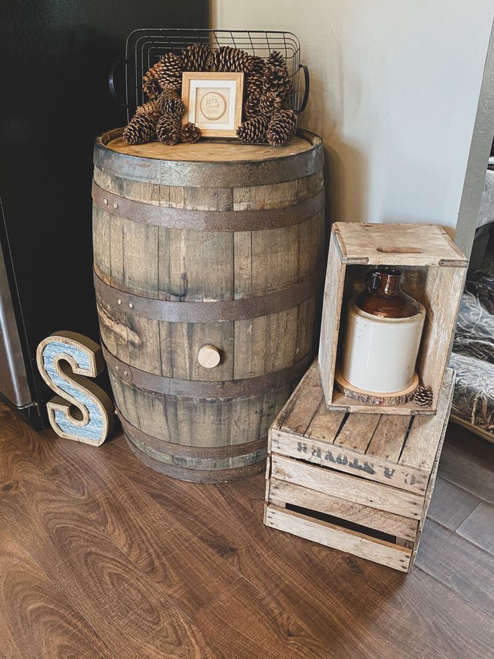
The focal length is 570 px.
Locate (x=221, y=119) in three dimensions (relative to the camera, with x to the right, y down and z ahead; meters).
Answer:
(-0.07, -0.55, 1.48)

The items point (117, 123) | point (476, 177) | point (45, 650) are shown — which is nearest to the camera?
point (45, 650)

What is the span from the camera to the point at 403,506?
1264 mm

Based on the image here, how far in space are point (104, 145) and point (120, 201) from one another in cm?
18

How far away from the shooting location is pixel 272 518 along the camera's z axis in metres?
1.44

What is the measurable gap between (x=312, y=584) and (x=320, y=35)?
138 cm

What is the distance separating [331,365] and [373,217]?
1.53 feet

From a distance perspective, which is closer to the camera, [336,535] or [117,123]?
[336,535]

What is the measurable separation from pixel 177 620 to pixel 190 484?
41 centimetres

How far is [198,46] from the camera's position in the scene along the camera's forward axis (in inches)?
58.7

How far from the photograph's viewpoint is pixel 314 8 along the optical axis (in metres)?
1.49

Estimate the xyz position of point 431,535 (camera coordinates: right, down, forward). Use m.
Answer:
(0.47, 0.52, 1.44)

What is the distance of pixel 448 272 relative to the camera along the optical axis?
1292 millimetres

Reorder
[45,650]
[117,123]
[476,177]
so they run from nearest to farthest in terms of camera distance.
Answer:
[45,650] < [476,177] < [117,123]

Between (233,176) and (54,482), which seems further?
(54,482)

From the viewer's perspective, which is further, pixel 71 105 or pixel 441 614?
pixel 71 105

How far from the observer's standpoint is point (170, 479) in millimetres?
1611

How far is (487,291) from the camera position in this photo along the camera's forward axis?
225 centimetres

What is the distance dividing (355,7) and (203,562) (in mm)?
1412

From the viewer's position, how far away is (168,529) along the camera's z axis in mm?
1455

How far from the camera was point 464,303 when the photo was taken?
7.13ft

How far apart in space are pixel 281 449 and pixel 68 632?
605mm

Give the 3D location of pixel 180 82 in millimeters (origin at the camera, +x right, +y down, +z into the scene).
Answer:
(-174, -650, 1487)
